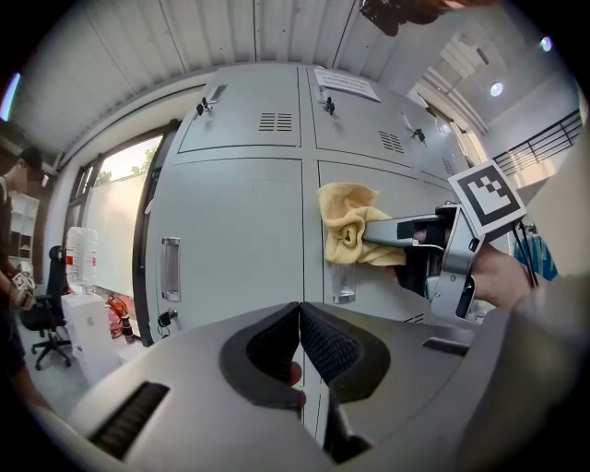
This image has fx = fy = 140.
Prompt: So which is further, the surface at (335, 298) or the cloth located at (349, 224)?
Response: It would be the surface at (335, 298).

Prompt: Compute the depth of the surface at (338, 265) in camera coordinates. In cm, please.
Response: 21.6 centimeters from the camera.

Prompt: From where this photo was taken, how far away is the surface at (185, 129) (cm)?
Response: 22.4 centimeters from the camera.

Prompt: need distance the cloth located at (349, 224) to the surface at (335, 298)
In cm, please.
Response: My estimate is 12.0 centimeters.

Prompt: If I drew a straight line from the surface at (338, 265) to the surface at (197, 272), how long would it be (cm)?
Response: Approximately 22.5 centimeters.

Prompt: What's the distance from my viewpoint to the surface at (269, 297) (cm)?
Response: Maybe 19.7 centimeters.

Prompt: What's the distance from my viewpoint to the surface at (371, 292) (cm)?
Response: 21.5 centimeters from the camera.

